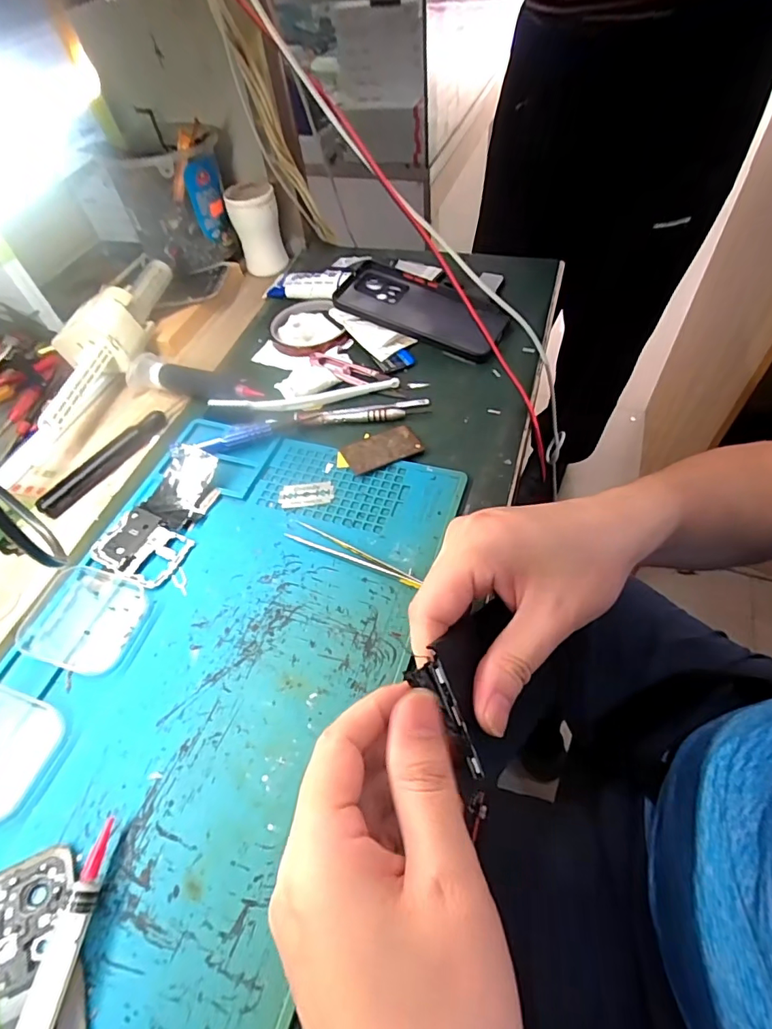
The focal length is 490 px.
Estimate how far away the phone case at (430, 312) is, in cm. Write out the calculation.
Edge pixels: (345, 281), (500, 340)
True size across the view ≈ 16.3 cm
Size in pixels = √((500 - 345)² + (340 - 281)²) = 166 px
Depth = focal length · true size / size in pixels = 490 · 16.3 / 166 = 48.1 cm
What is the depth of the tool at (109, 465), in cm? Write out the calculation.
Edge pixels: (41, 513), (163, 413)
True size across the view ≈ 13.4 cm
Size in pixels = √((163 - 41)² + (513 - 413)²) = 158 px
Depth = focal length · true size / size in pixels = 490 · 13.4 / 158 = 41.6 cm
